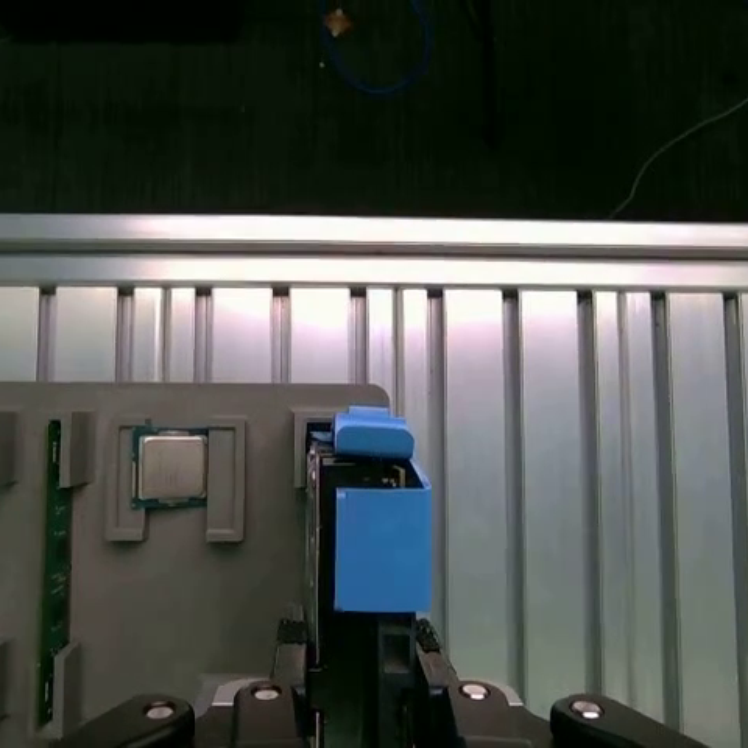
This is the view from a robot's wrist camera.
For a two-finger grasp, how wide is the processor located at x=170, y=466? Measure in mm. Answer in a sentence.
To fit around the processor located at x=170, y=466, the fingers should spread 33 mm.
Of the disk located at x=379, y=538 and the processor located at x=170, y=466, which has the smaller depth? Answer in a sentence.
Comparing the disk located at x=379, y=538 and the processor located at x=170, y=466, the smaller distance from the camera belongs to the disk.
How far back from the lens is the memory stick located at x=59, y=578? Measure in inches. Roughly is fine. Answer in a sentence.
The range from the camera to the memory stick located at x=59, y=578 is 11 in.
